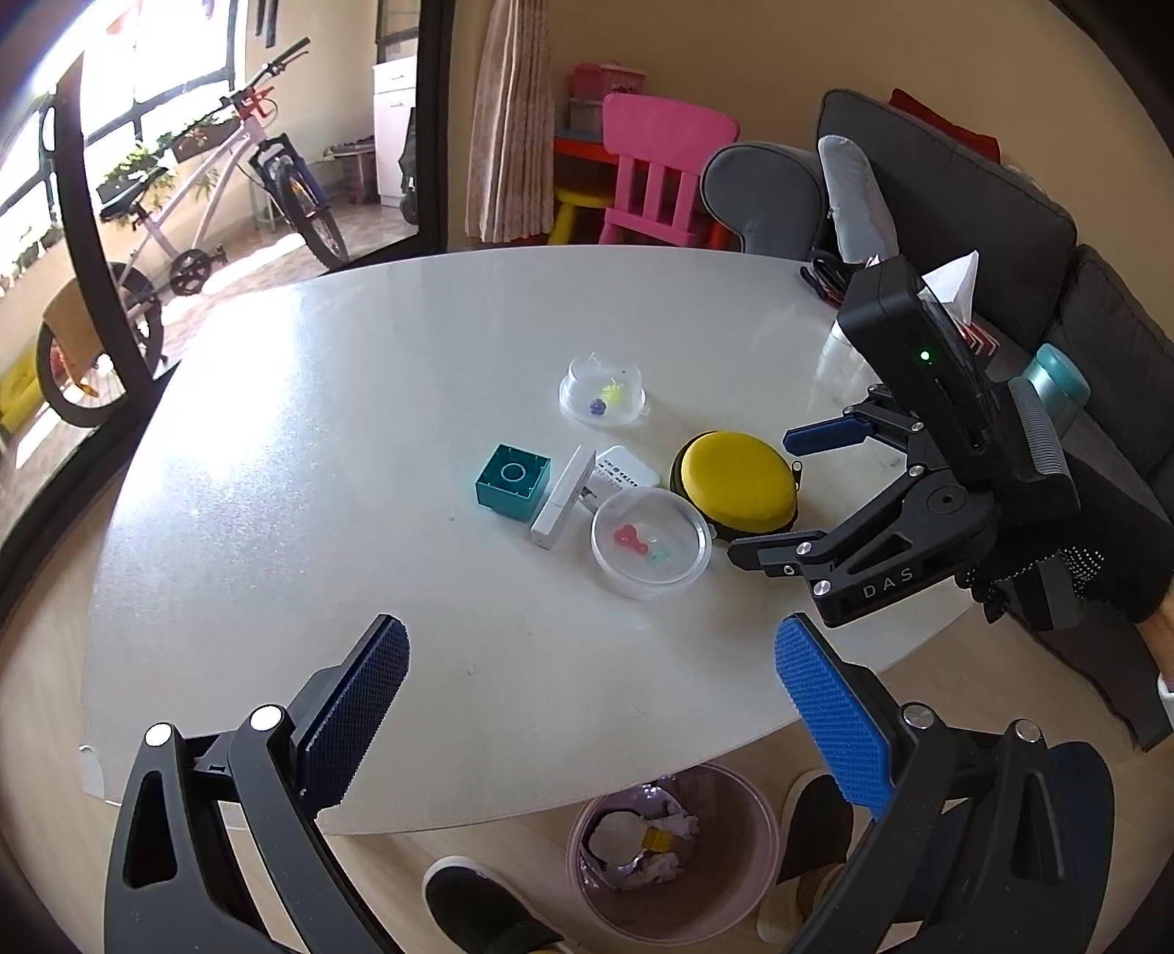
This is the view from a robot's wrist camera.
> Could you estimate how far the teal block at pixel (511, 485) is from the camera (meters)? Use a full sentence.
In camera coordinates, the teal block at pixel (511, 485) has a depth of 0.237 meters.
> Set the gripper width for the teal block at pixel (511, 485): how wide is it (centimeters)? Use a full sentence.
The real-world width of the teal block at pixel (511, 485) is close to 3.5 centimeters.
